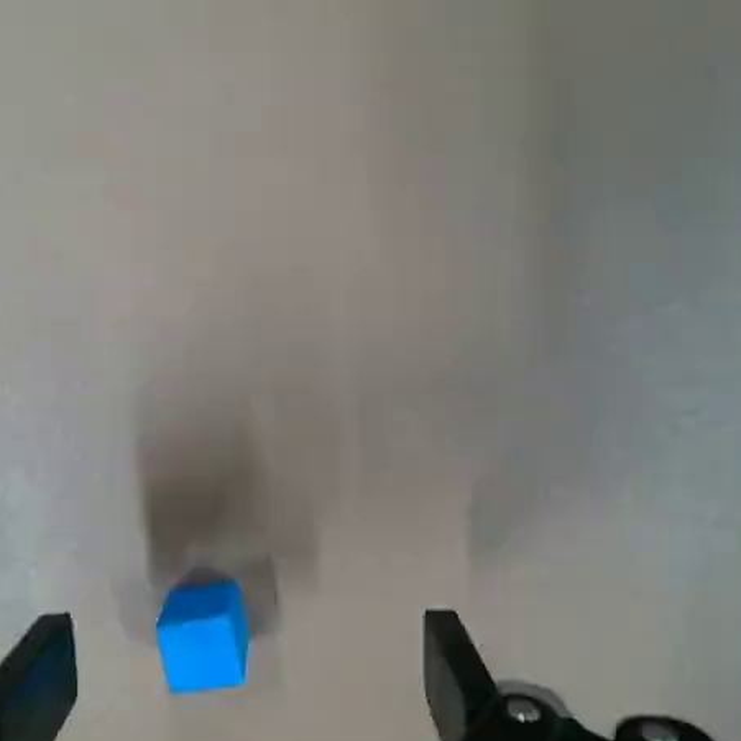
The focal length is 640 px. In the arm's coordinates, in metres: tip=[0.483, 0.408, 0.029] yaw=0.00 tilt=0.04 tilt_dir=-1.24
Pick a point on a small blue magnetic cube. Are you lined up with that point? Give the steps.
Small blue magnetic cube: at (201, 628)
Spot straight below the gripper: (258, 577)
Error right in the picture ≈ -0.013 m
Error up in the picture ≈ -0.003 m
Picture right, in the arm's axes = (cos(yaw), sin(yaw)) = (cos(0.00), sin(0.00)) = (1.000, 0.000)
Picture up, in the arm's axes = (-sin(yaw), cos(yaw)) = (0.000, 1.000)
Move = error right × picture right + error up × picture up = -0.013 × (1.000, 0.000) + (-0.003) × (0.000, 1.000) = (-0.013, -0.003) m
Goal = tip + move = (0.483, 0.408) + (-0.013, -0.003) = (0.470, 0.405) m
Distance to move = √((-0.013)² + (-0.003)²) = 0.013 m
Lined up (within 0.02 m)? 0.013 < 0.02, so yes
